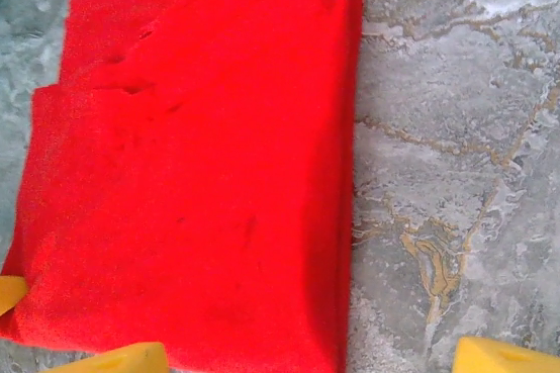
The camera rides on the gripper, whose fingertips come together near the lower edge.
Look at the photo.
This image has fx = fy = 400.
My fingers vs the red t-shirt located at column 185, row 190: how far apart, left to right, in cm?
left by 6.8
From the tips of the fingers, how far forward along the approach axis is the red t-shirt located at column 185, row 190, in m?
0.134
